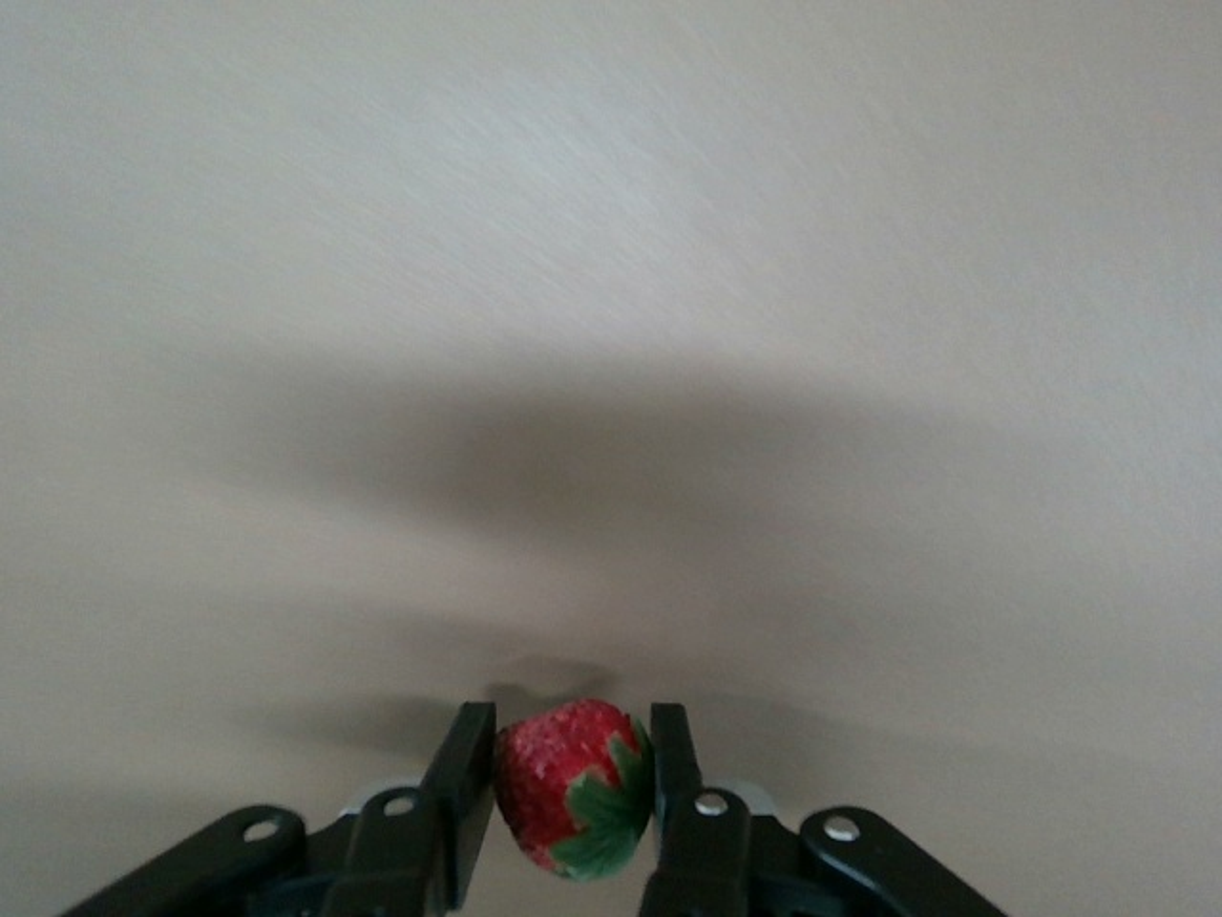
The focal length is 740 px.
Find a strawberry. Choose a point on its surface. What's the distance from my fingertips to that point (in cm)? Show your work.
Where the fingertips would meet: pixel (570, 746), depth ≈ 16.4 cm
Strawberry: pixel (568, 786), depth ≈ 13.1 cm
Ahead = object depth − fingertip depth = 13.1 − 16.4 = -3.3 cm
Right of the fingertips ≈ 0.2 cm
Down from the fingertips ≈ -0.5 cm
Distance = √(ahead² + right² + down²) = √((-3.3)² + 0.2² + (-0.5)²) = 3.3 cm
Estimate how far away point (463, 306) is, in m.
0.152
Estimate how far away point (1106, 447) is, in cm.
16.2
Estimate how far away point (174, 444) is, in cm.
15.5
